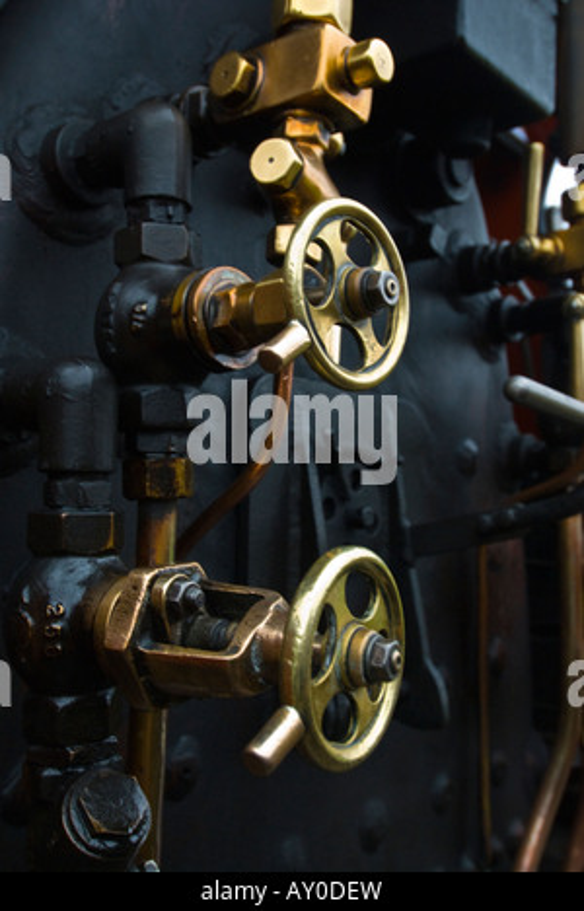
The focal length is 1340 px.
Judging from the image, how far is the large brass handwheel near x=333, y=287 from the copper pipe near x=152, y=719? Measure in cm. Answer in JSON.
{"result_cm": 24.9}
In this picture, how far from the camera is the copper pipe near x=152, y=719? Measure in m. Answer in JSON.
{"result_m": 0.721}
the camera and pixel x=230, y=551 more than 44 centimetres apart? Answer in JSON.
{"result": true}
